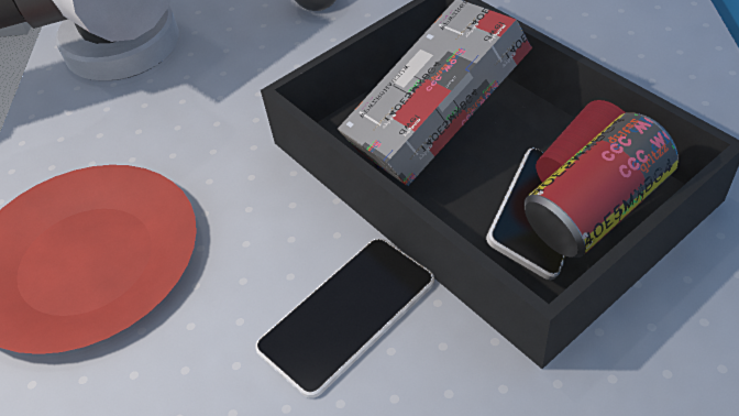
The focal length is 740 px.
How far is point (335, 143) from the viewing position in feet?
2.287

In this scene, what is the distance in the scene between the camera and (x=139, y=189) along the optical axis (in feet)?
2.529

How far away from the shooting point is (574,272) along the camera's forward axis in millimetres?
663

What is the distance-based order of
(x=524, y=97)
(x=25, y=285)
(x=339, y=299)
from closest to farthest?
(x=339, y=299) → (x=25, y=285) → (x=524, y=97)

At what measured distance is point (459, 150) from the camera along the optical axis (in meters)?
0.777

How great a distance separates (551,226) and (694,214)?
15.1 centimetres

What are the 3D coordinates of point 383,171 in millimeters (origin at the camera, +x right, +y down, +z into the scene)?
(14, -38, 768)

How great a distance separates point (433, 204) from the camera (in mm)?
732

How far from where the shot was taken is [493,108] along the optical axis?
814 millimetres

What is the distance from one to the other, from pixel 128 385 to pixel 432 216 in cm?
29.6

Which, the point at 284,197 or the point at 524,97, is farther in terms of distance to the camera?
the point at 524,97

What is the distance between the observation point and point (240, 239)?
0.731 metres

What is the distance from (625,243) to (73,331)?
0.479 metres

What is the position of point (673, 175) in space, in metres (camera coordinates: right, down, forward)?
(0.298, -0.032, 0.723)

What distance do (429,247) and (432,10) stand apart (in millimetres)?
330

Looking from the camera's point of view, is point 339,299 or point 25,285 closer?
point 339,299

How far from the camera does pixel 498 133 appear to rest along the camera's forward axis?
787mm

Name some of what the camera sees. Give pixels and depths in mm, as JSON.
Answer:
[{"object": "plate", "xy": [76, 259], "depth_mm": 729}, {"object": "can", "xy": [602, 184], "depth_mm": 587}, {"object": "phone", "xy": [344, 317], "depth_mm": 650}]
